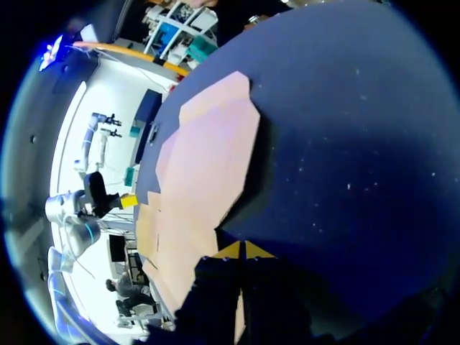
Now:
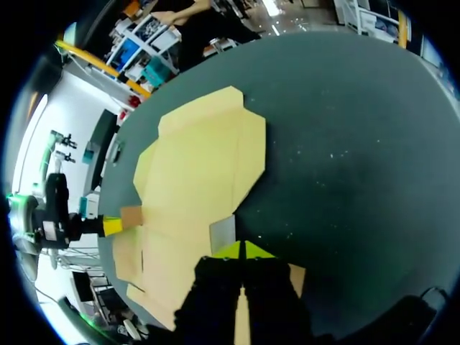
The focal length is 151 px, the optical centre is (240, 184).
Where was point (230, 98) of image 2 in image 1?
[237, 86]
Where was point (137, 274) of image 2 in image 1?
[153, 252]
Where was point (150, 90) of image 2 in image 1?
[197, 68]
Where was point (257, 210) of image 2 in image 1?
[238, 232]
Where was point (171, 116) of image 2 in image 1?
[189, 106]
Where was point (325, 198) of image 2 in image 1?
[315, 249]
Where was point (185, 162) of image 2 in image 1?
[192, 158]
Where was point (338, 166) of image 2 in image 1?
[353, 205]
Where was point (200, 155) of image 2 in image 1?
[203, 153]
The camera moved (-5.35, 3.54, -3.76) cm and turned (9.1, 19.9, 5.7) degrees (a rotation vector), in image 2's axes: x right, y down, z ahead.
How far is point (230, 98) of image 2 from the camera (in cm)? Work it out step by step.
Same point in image 1: (237, 86)
Lens distortion: too large to triangulate
Estimated depth: about 19.0 cm
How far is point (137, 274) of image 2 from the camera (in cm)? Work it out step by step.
Same point in image 1: (153, 252)
Lens distortion: too large to triangulate
Estimated depth: about 21.1 cm
